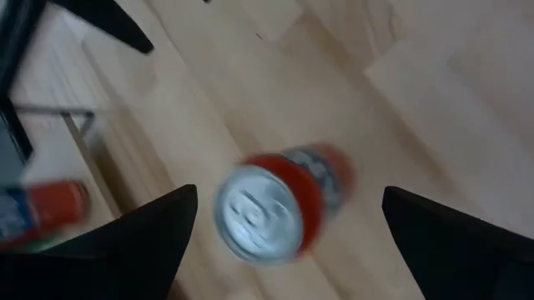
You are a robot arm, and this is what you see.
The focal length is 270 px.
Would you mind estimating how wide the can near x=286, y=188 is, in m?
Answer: approx. 0.06 m
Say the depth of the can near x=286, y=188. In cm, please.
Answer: approx. 13 cm
